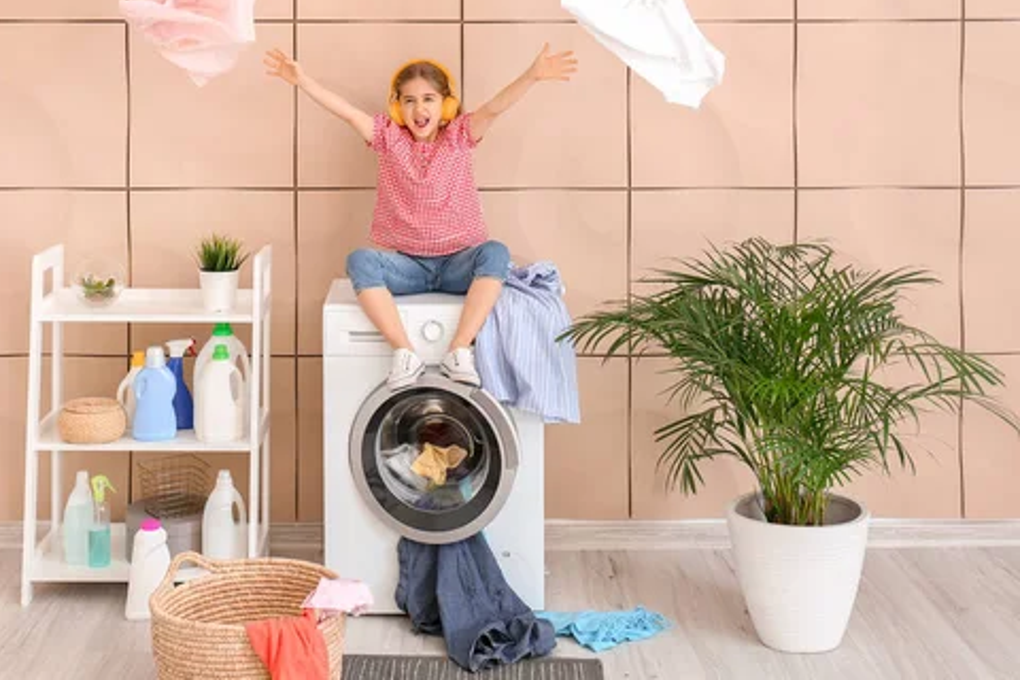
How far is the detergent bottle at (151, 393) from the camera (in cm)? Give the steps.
Endpoints: (154, 346), (153, 442)
Real size ~ 22.3 cm
Size in the image = sqrt((154 - 153)**2 + (442 - 346)**2) = 96 px
Focal length ~ 1420 px
Distance = focal length * real size / size in the image = 1420 * 22.3 / 96 = 329.9 cm
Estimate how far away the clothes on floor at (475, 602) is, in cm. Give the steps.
Endpoints: (407, 539), (503, 665)
Real size ~ 34.4 cm
Size in the image = sqrt((503 - 407)**2 + (665 - 539)**2) = 158 px
Distance = focal length * real size / size in the image = 1420 * 34.4 / 158 = 309.2 cm
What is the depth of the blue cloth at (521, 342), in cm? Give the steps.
Endpoints: (525, 265), (550, 423)
Real size ~ 35.3 cm
Size in the image = sqrt((550 - 525)**2 + (423 - 265)**2) = 160 px
Distance = focal length * real size / size in the image = 1420 * 35.3 / 160 = 313.3 cm
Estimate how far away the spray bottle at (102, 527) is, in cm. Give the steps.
Endpoints: (101, 474), (99, 568)
Real size ~ 22.0 cm
Size in the image = sqrt((101 - 99)**2 + (568 - 474)**2) = 94 px
Distance = focal length * real size / size in the image = 1420 * 22.0 / 94 = 332.3 cm
